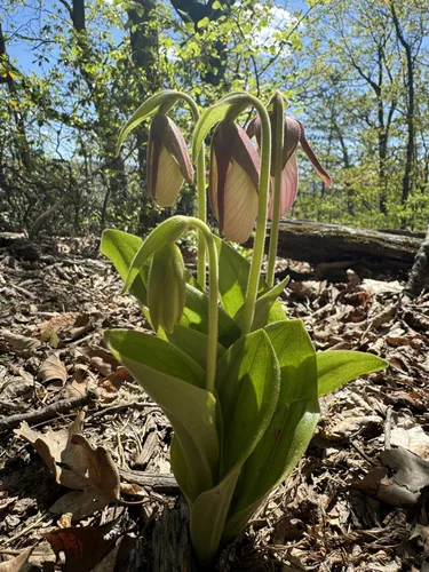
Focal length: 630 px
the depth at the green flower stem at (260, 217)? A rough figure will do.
I'd estimate 13 inches.
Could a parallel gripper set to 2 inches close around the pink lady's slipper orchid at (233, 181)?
yes
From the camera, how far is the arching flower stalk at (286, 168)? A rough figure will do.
The camera is 15 inches from the arching flower stalk at (286, 168).
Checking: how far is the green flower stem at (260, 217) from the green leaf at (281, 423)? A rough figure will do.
It comes to 4 inches.
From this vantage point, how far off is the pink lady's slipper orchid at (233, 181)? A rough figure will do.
Around 13 inches.
